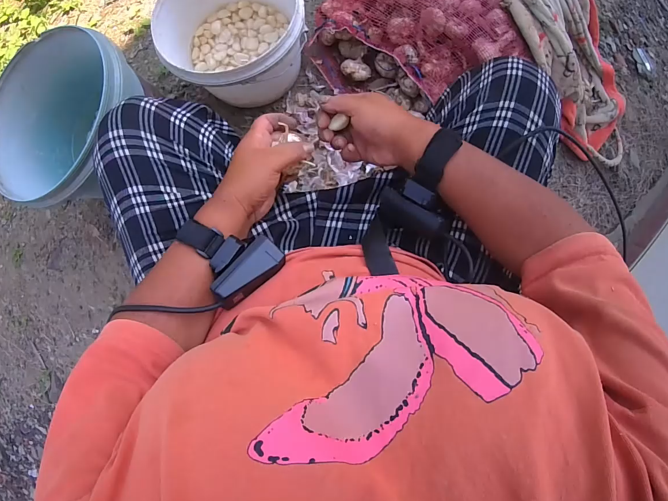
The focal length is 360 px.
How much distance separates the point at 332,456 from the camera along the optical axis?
0.483ft

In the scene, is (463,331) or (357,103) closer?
(463,331)

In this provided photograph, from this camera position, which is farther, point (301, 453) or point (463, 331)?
point (463, 331)

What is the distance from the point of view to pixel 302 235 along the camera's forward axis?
404 mm

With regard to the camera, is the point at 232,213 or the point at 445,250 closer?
the point at 232,213

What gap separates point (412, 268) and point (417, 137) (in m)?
0.12

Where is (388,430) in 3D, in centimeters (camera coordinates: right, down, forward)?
(3.3, 9.7, 17.3)

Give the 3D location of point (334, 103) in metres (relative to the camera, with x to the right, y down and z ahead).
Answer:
(0.004, -0.153, 0.349)

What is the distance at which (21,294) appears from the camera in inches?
28.95

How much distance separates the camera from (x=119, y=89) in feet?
1.30

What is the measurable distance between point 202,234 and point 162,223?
6.5 centimetres

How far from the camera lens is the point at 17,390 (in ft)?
2.50

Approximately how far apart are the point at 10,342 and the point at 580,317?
133.7 cm

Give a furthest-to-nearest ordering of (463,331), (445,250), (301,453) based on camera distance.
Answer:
(445,250) > (463,331) > (301,453)

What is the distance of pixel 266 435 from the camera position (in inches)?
5.93

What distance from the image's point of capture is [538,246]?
0.874 ft

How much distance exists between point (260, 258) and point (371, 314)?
0.13 m

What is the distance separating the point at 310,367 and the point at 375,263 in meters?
0.13

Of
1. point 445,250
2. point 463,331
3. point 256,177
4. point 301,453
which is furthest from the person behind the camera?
point 445,250

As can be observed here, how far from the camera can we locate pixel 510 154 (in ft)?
1.08

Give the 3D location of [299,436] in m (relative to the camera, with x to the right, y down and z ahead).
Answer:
(-0.014, 0.089, 0.153)

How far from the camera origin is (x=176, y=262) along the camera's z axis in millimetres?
293

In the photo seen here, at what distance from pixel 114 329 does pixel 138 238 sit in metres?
0.11
